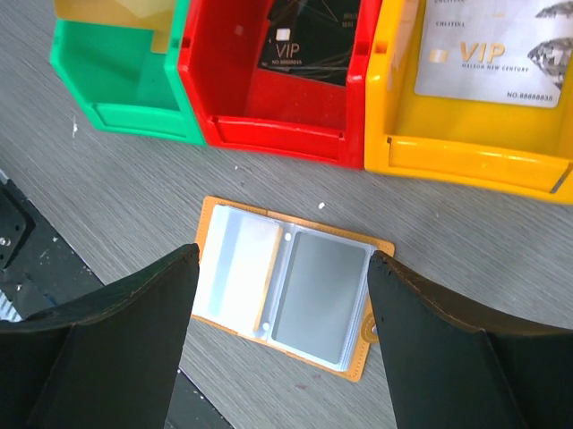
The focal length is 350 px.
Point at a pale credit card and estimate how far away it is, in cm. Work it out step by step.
Position in the image: (496, 60)
Endpoints: (490, 101), (498, 19)
Apparent span = √((498 - 490)² + (101 - 19)²) = 82 px
Actual span ≈ 5.2 cm
Depth = focal length · actual span / apparent span = 350 · 5.2 / 82 = 22.2 cm
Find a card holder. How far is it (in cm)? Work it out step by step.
Position in the image: (283, 277)
Endpoints: (268, 345), (301, 219)
Apparent span = √((301 - 268)² + (345 - 219)²) = 130 px
Actual span ≈ 10.1 cm
Depth = focal length · actual span / apparent span = 350 · 10.1 / 130 = 27.2 cm
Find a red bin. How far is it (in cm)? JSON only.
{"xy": [249, 107], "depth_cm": 28.4}
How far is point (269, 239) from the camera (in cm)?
27.1
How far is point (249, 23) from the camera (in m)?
0.265
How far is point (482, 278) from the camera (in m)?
0.225
